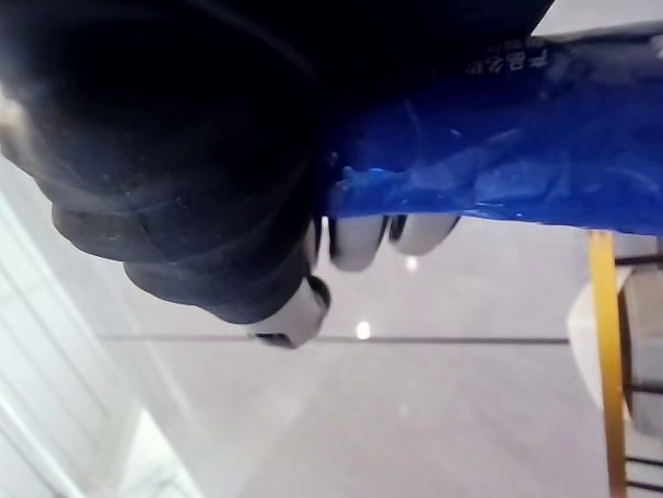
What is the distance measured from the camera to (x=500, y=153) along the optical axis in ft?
0.248

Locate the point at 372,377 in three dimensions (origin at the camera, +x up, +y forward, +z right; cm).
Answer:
(-20.3, 52.1, 6.5)

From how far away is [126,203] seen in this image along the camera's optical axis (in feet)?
0.192

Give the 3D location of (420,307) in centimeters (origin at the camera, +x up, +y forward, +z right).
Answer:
(-7.7, 44.2, 11.8)

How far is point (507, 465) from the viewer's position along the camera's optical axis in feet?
1.532

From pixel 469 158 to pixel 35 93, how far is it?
8.1cm

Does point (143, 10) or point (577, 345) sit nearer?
point (143, 10)

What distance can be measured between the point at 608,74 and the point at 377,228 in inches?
2.26

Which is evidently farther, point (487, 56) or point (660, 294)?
point (660, 294)

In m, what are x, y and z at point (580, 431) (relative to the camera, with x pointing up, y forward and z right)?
(-0.218, 0.399, 0.296)

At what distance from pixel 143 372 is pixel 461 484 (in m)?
0.886

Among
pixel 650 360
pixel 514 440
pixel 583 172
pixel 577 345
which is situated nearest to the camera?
pixel 583 172

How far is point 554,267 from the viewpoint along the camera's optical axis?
35.2 centimetres

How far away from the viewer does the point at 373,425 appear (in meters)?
0.565

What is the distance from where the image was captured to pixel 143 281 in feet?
0.246

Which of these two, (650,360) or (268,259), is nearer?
(268,259)

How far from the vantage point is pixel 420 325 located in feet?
1.478

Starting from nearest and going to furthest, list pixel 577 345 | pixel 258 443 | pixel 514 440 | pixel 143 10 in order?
pixel 143 10 < pixel 577 345 < pixel 514 440 < pixel 258 443

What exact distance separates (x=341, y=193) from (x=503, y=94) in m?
0.041

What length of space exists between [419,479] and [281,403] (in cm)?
28.8

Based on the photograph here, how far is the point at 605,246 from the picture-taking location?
20.1 cm

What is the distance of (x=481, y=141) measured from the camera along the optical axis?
76 mm

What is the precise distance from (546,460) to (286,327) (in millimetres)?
511
